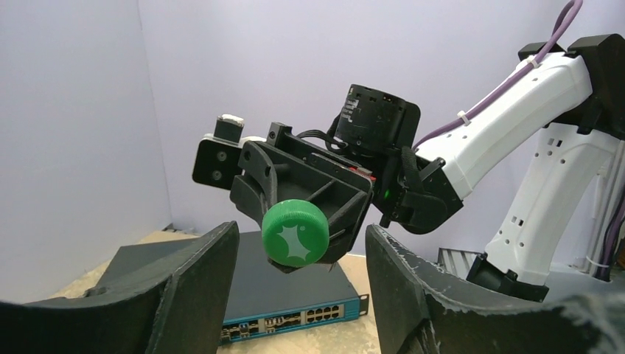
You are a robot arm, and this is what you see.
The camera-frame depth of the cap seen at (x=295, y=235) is 141 mm.
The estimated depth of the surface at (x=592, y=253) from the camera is 646 mm.
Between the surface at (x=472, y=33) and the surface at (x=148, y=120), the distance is 766 mm.
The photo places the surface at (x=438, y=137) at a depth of 351 mm.
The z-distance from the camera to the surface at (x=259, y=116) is 760 mm.
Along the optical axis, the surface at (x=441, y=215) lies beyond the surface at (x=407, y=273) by 219 mm.
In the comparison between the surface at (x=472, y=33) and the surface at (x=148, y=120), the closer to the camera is the surface at (x=472, y=33).
